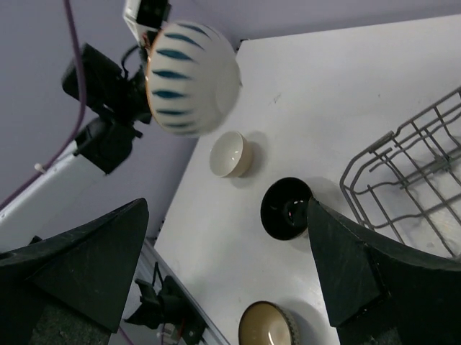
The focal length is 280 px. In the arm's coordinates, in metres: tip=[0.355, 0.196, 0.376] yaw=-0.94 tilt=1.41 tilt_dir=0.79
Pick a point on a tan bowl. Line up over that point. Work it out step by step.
Tan bowl: at (266, 323)
Where the gripper would land: (422, 270)
Error right in the image ≈ -0.257 m
Error up in the image ≈ -0.069 m
Image right, in the arm's axes = (cos(yaw), sin(yaw)) = (cos(-0.94), sin(-0.94)) = (0.590, -0.808)
Image up, in the arm's axes = (-sin(yaw), cos(yaw)) = (0.808, 0.590)
Move = error right · image right + error up · image up = -0.257 · (0.590, -0.808) + (-0.069) · (0.808, 0.590) = (-0.207, 0.167) m
New position = tip + move = (0.355, 0.196) + (-0.207, 0.167) = (0.148, 0.363) m
Length of the move = √((-0.207)² + 0.167²) = 0.266 m
Already lined up (within 0.02 m)? 0.266 ≥ 0.02, so no
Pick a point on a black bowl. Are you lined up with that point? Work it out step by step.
Black bowl: at (284, 206)
Where the gripper would land: (422, 270)
Error right in the image ≈ -0.198 m
Error up in the image ≈ 0.133 m
Image right, in the arm's axes = (cos(yaw), sin(yaw)) = (cos(-0.94), sin(-0.94)) = (0.590, -0.808)
Image up, in the arm's axes = (-sin(yaw), cos(yaw)) = (0.808, 0.590)
Move = error right · image right + error up · image up = -0.198 · (0.590, -0.808) + 0.133 · (0.808, 0.590) = (-0.009, 0.238) m
New position = tip + move = (0.355, 0.196) + (-0.009, 0.238) = (0.346, 0.434) m
Length of the move = √((-0.009)² + 0.238²) = 0.238 m
Lined up (within 0.02 m)? 0.238 ≥ 0.02, so no
